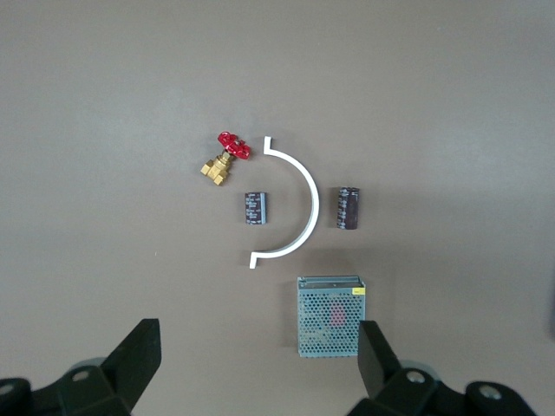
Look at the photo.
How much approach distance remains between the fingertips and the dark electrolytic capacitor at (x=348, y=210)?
33.4 cm.
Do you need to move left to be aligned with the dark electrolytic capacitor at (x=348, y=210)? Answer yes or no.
No.
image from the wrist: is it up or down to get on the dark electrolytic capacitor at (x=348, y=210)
Up.
